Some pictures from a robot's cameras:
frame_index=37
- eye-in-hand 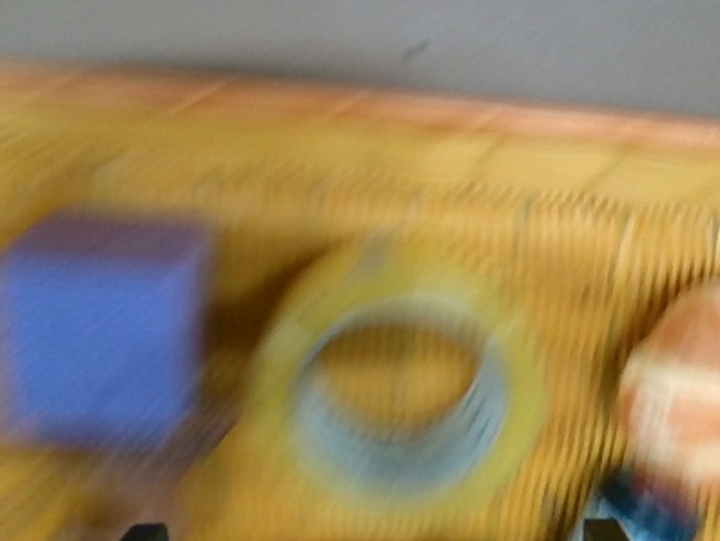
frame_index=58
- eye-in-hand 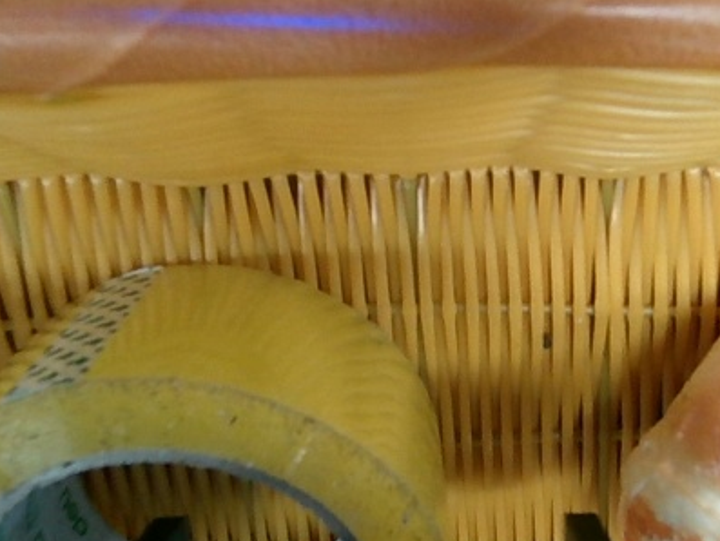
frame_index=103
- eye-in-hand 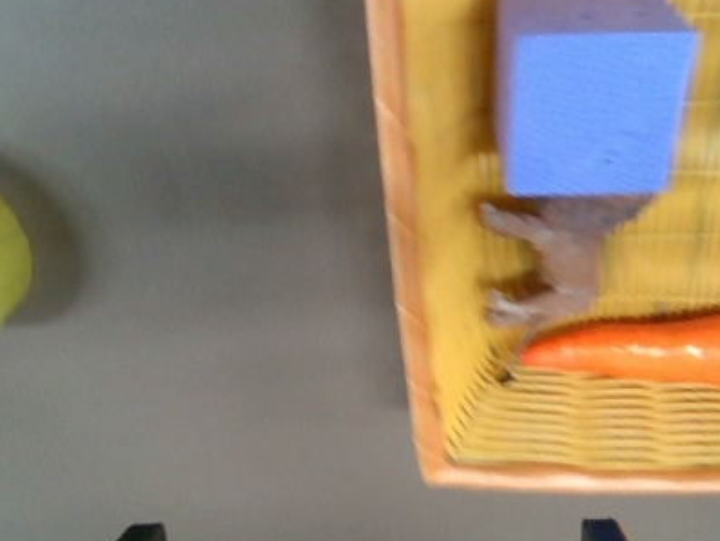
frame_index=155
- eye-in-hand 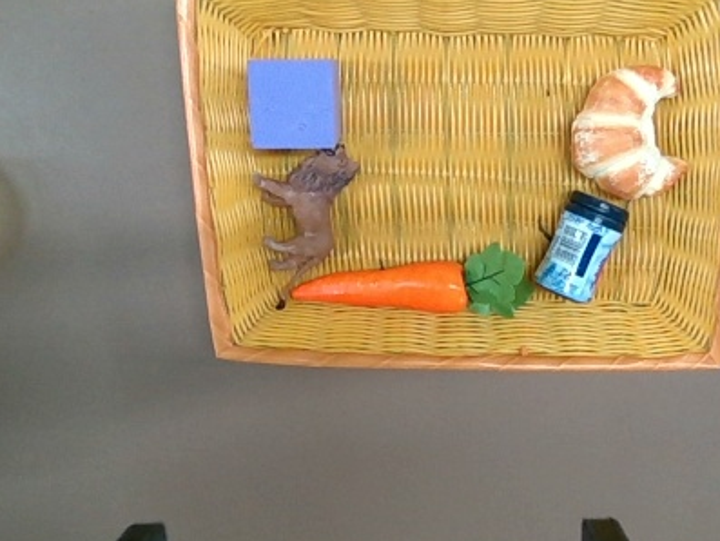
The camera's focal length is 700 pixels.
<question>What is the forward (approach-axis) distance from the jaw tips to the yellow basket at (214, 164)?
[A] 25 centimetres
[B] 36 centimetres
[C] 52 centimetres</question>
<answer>B</answer>
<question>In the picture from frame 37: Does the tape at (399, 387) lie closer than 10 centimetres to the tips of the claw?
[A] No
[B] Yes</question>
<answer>A</answer>
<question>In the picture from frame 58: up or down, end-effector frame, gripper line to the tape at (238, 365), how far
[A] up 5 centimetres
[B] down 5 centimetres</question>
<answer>A</answer>
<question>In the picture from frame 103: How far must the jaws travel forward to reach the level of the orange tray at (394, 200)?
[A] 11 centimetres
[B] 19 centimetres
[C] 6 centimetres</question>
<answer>A</answer>
